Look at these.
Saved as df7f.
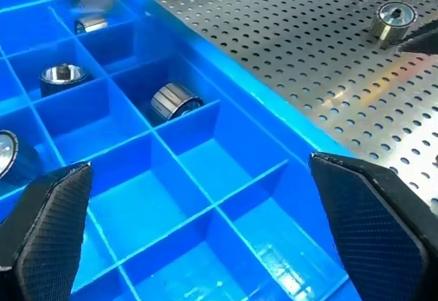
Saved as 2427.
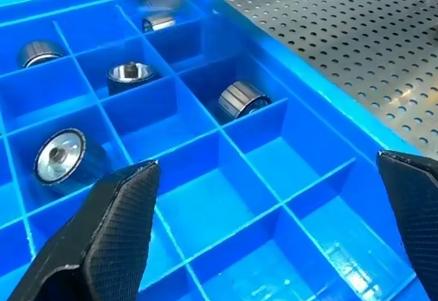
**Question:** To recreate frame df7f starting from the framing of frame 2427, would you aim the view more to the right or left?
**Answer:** right

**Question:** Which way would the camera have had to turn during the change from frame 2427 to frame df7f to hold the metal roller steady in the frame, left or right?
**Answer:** left

